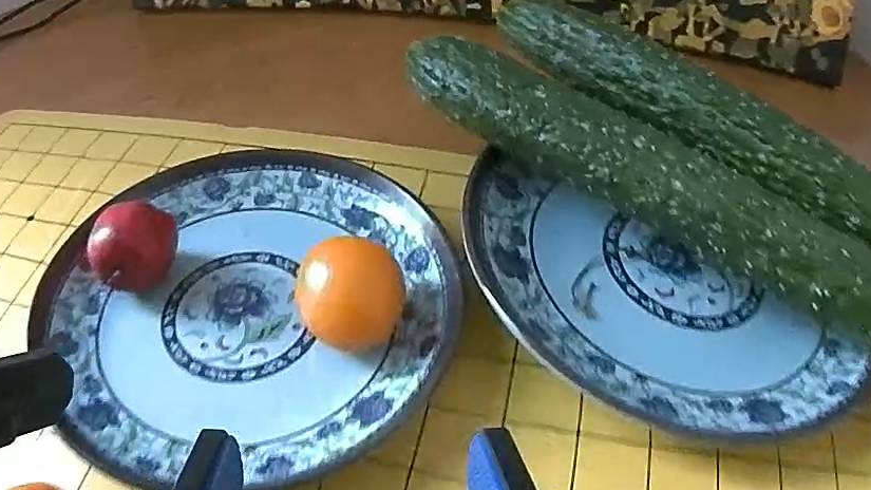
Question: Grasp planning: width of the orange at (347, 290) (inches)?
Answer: ~1.3 inches

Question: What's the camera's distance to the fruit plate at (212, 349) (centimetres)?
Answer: ~20.9 centimetres

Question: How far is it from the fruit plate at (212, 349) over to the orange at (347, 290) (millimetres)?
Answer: ~53 millimetres

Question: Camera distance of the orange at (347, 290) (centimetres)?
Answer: ~19.0 centimetres

